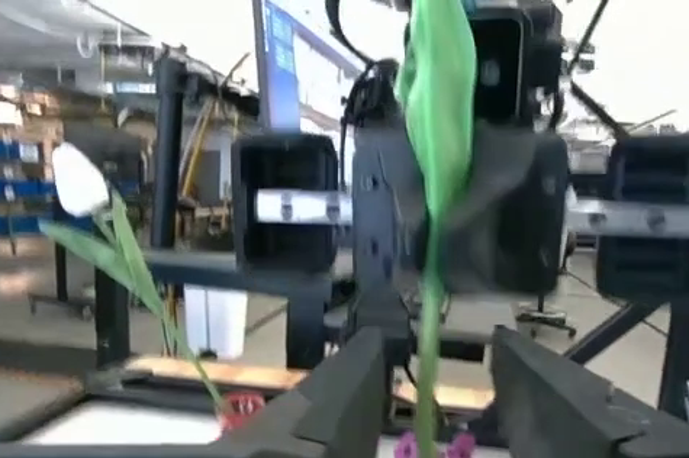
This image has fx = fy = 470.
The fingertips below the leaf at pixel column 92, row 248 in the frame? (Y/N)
Y.
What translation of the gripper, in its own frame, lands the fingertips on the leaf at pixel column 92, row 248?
Move the gripper 24.2 centimetres left, 5.3 centimetres down and 23.8 centimetres forward.
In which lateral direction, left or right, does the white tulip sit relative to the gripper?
That's left.
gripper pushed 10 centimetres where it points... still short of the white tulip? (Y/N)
Y
